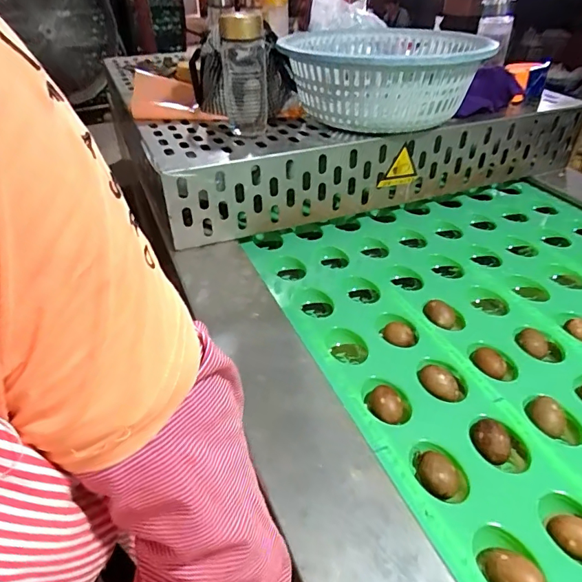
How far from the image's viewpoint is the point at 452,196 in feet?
3.038

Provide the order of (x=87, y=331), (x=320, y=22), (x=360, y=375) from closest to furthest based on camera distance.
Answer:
(x=87, y=331) < (x=360, y=375) < (x=320, y=22)

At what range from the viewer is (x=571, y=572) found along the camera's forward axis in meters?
0.385

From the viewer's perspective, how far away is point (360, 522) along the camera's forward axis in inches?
15.52

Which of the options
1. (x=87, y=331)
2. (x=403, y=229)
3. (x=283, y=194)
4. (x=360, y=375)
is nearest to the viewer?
(x=87, y=331)

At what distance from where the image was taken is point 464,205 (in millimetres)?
920

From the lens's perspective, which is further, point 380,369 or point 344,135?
point 344,135

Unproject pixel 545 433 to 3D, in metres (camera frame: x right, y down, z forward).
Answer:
(0.284, 0.159, 0.497)

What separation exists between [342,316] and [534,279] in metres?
0.329

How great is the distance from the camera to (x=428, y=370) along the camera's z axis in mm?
555

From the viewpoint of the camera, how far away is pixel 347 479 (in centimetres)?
42.8

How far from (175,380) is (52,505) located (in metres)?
0.076

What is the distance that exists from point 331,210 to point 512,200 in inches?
15.51

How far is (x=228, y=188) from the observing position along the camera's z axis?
723 mm

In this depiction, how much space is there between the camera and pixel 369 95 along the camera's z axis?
74.8cm

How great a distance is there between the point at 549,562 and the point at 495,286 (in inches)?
16.38

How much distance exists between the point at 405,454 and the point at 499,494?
9.6 cm

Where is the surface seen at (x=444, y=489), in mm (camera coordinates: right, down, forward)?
(153, 198, 444)

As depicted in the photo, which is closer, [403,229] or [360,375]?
[360,375]

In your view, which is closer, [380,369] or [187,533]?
[187,533]

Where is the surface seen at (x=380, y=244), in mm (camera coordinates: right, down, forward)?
(162, -84, 811)

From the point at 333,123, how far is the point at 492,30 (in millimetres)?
445

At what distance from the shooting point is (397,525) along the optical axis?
39.4 cm
